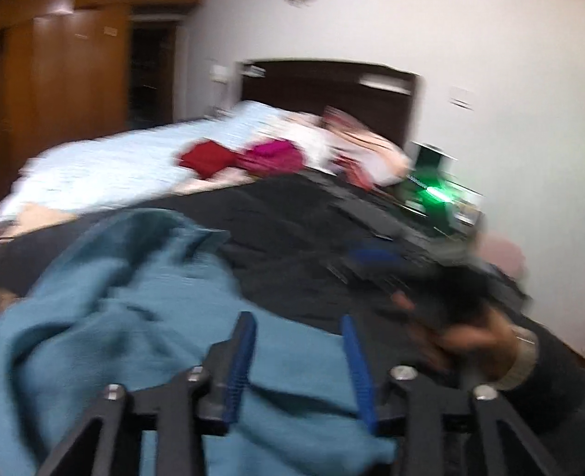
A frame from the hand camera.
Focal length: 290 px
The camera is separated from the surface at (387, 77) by 139.2cm.
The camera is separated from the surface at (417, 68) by 126.4cm.
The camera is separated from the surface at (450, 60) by 111.0cm.
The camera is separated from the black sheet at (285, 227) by 52.2cm.
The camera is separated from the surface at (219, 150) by 126.5cm.
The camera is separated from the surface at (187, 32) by 289.0cm.
